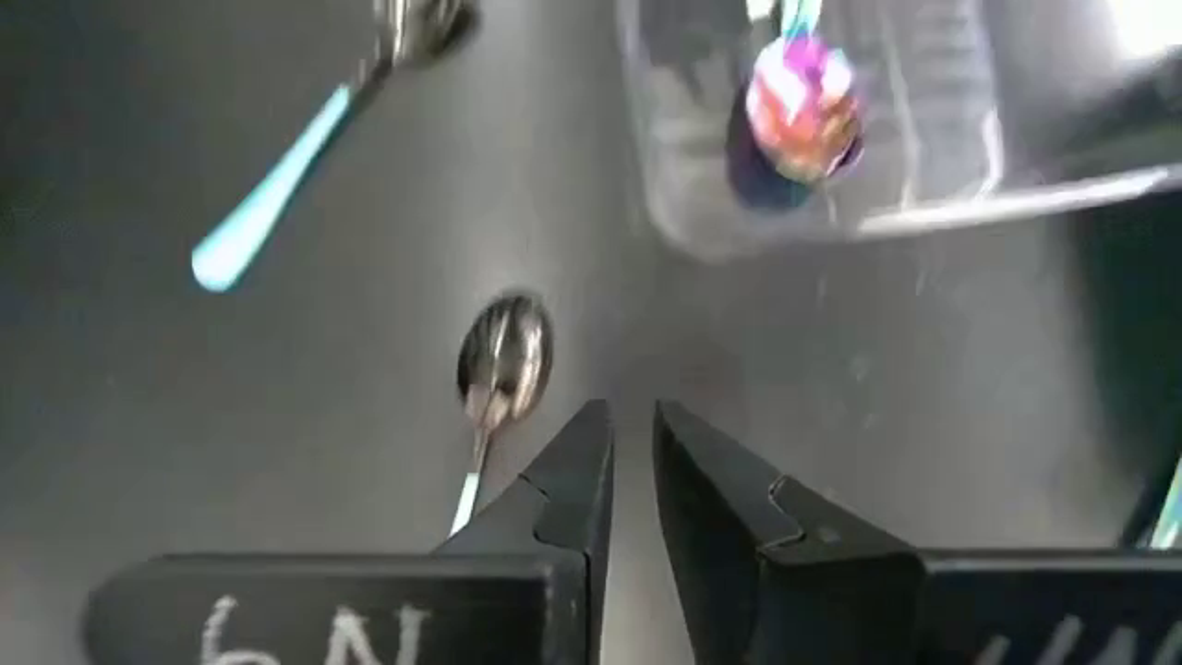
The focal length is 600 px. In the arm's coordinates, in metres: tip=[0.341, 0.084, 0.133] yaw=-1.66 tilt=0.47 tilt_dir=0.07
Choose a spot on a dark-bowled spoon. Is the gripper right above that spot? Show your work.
Dark-bowled spoon: at (501, 361)
Going straight down, the gripper lands at: (640, 407)
Gap right in the image ≈ -0.056 m
Gap up in the image ≈ 0.019 m
Image right, in the arm's axes = (cos(yaw), sin(yaw)) = (cos(-1.66), sin(-1.66)) = (-0.089, -0.996)
Image up, in the arm's axes = (-sin(yaw), cos(yaw)) = (0.996, -0.089)
Move = gap right × image right + gap up × image up = -0.056 × (-0.089, -0.996) + 0.019 × (0.996, -0.089) = (0.024, 0.054) m
Target = tip + move = (0.341, 0.084) + (0.024, 0.054) = (0.365, 0.138) m
Length of the move = √(0.024² + 0.054²) = 0.059 m
Lined up (within 0.02 m)? 0.059 ≥ 0.02, so no
